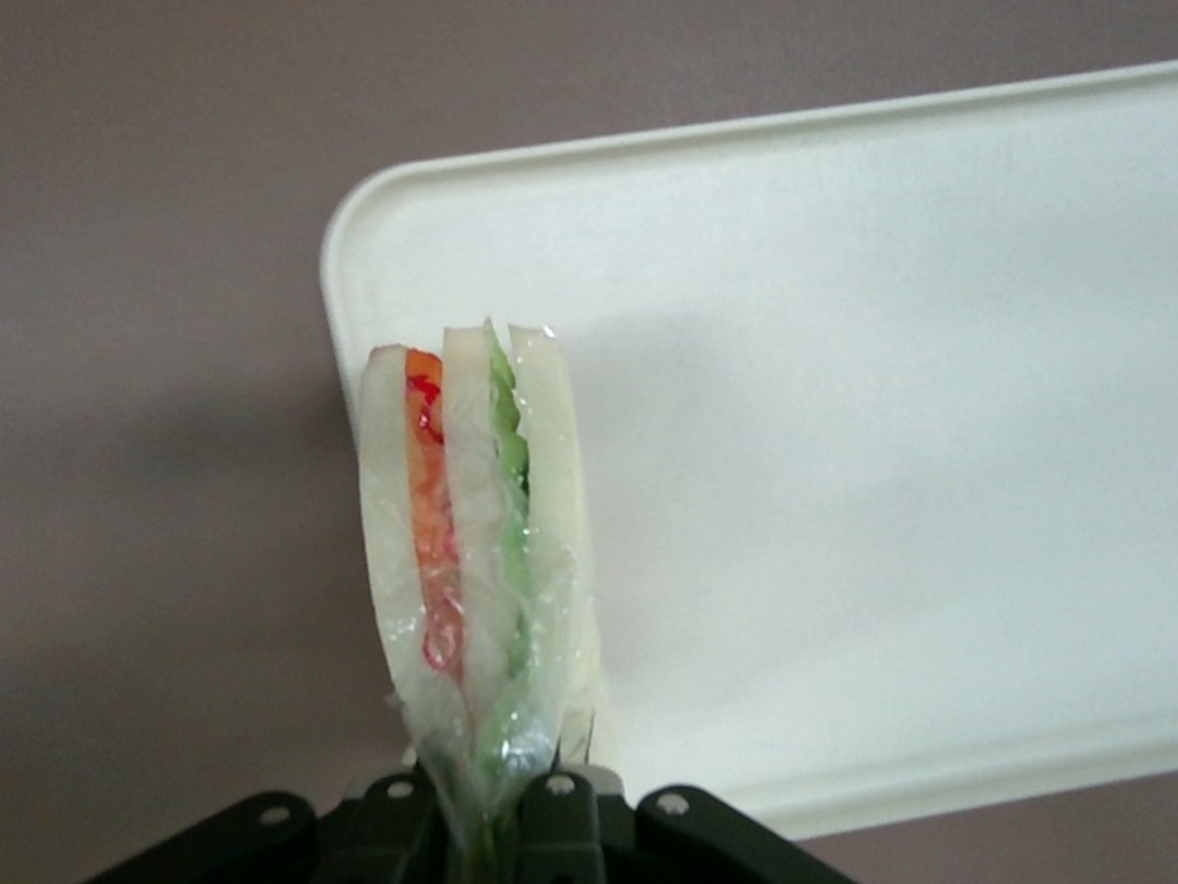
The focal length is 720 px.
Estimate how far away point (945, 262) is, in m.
0.250
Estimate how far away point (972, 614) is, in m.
0.278
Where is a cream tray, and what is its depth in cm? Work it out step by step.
Location: (884, 459)
Opposite edges: (742, 123), (837, 831)
Size in the image = √((837 − 742)² + (831 − 123)²) = 714 px
Actual size ≈ 27.0 cm
Distance from the camera = focal length × actual size / size in the image = 720 × 27.0 / 714 = 27.2 cm
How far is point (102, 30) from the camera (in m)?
0.215
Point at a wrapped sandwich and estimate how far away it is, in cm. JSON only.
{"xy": [477, 555], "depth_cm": 13.1}
